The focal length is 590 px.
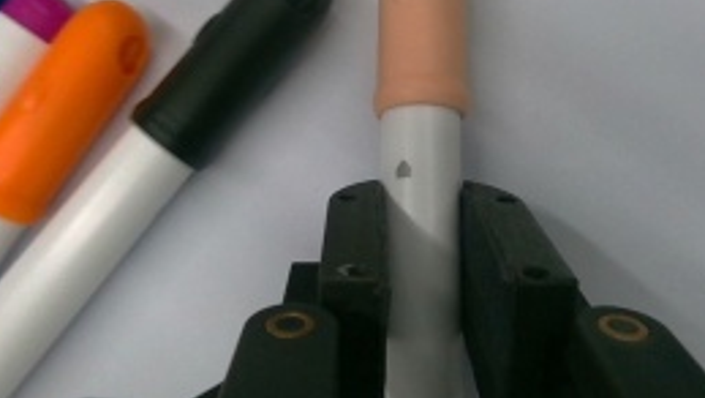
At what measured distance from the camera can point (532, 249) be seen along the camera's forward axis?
76 millimetres

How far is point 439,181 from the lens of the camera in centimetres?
8.9

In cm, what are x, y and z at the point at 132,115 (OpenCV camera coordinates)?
(-4.2, -1.6, 11.2)

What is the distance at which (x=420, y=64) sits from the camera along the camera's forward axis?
9.0 centimetres

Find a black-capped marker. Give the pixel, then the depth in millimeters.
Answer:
(235,58), 111 millimeters

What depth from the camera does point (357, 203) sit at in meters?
0.09

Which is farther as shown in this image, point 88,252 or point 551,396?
point 88,252

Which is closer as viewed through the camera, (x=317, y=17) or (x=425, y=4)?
(x=425, y=4)

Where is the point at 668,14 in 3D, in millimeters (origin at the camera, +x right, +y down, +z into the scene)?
(64, -37, 118)

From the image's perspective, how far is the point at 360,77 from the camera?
0.12 meters

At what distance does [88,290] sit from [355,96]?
64mm

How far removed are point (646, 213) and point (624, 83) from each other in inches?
1.04

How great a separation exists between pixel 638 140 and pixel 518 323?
2.49 inches

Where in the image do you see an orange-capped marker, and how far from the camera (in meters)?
(53, 110), 0.113 meters

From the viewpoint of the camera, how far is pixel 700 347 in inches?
4.29

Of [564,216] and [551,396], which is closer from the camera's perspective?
[551,396]

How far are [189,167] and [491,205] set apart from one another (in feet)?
0.19

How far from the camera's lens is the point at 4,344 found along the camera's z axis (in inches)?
4.30

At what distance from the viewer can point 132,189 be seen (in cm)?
11.0
